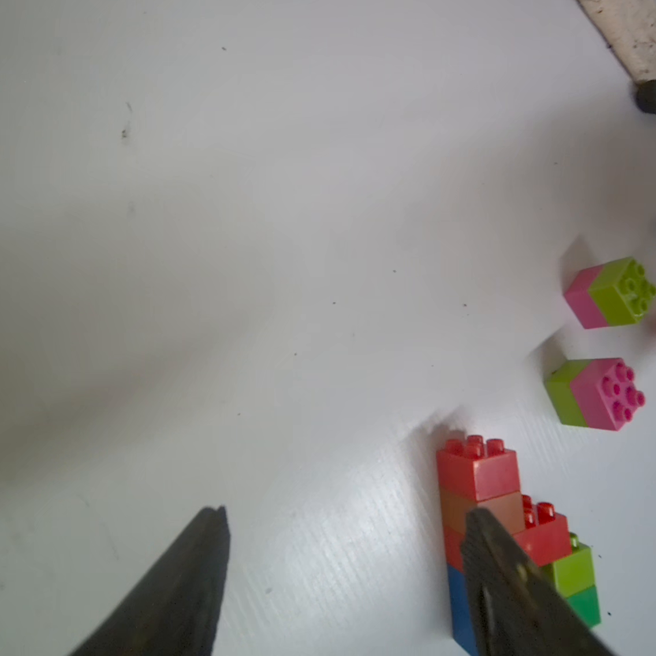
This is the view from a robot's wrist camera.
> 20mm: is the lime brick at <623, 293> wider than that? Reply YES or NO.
YES.
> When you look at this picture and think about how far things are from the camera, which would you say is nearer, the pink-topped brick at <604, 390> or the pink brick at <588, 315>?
The pink-topped brick is nearer the lens.
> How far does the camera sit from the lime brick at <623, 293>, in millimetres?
It's roughly 257mm from the lens.
